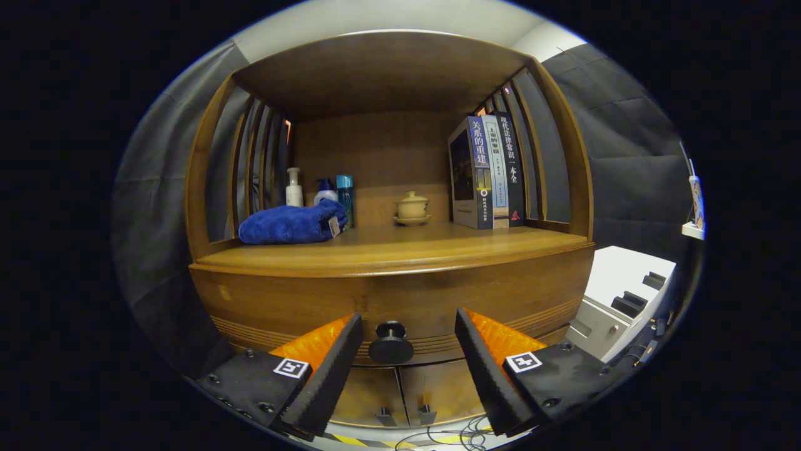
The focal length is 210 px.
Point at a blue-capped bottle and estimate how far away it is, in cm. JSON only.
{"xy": [343, 179], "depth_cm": 47.0}
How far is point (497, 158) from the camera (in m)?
0.339
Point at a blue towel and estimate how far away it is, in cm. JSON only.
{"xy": [288, 224], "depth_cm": 28.7}
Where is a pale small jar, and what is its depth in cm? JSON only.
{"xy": [413, 205], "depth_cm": 45.4}
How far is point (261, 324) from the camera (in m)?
0.182
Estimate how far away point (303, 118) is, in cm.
47.1
